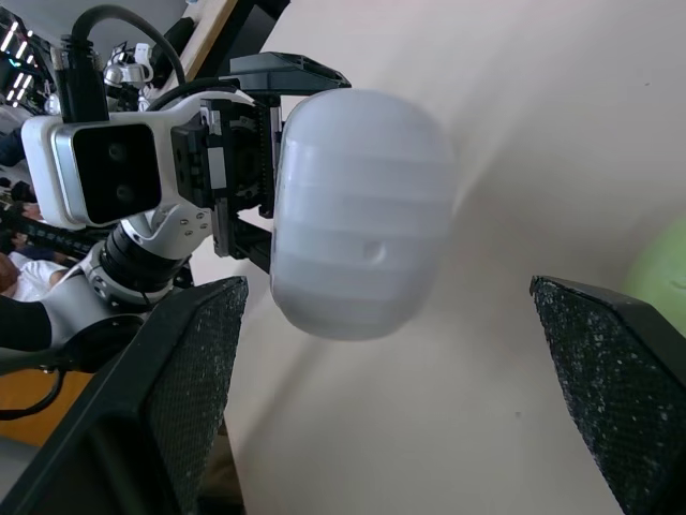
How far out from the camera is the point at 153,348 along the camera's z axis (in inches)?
2.49

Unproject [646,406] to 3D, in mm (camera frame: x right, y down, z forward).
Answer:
(47, 23, 63)

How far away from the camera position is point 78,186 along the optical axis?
0.160 m

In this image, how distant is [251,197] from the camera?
19.7cm

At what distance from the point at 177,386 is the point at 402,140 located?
2.81 inches

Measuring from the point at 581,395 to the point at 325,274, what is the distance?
2.39 inches

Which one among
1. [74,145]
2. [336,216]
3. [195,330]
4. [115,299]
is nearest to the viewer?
[195,330]

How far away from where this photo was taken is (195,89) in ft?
0.735

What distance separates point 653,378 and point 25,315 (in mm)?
392

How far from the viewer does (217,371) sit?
0.081 metres

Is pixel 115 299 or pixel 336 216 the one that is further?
pixel 115 299

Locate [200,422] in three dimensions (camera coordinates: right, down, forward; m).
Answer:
(-0.026, 0.029, 0.072)

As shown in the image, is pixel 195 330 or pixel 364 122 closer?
pixel 195 330

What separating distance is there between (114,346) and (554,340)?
1.119 feet

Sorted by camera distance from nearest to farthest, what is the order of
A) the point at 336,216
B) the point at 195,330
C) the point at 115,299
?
the point at 195,330
the point at 336,216
the point at 115,299

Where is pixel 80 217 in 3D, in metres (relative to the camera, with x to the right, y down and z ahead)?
(-0.106, -0.016, 0.163)

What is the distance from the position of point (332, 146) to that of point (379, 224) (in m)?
0.021

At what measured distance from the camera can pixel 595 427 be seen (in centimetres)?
7.6

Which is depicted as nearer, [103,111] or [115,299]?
[103,111]

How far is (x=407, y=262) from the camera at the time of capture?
10.2cm

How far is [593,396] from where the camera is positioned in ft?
0.252

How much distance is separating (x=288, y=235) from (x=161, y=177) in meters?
0.112

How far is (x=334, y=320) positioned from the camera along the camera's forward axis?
0.351 ft
